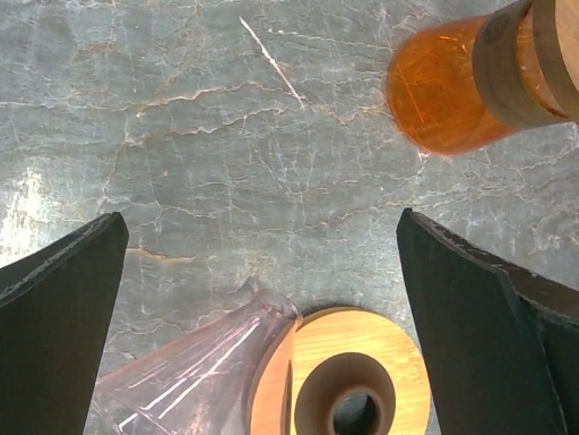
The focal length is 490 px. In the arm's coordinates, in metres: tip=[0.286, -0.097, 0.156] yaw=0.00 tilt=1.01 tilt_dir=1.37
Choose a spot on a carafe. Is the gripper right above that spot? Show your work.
Carafe: at (442, 101)
Spot straight below the gripper: (189, 220)
Offset right in the picture ≈ 0.141 m
Offset up in the picture ≈ 0.070 m
Picture right, in the arm's axes = (cos(yaw), sin(yaw)) = (cos(0.00), sin(0.00)) = (1.000, 0.000)
Picture up, in the arm's axes = (-sin(yaw), cos(yaw)) = (0.000, 1.000)
Move = offset right · picture right + offset up · picture up = 0.141 · (1.000, 0.000) + 0.070 · (0.000, 1.000) = (0.141, 0.070) m
Target = tip + move = (0.286, -0.097) + (0.141, 0.070) = (0.427, -0.027) m
Length of the move = √(0.141² + 0.070²) = 0.157 m
Lined up (within 0.02 m)? 0.157 ≥ 0.02, so no
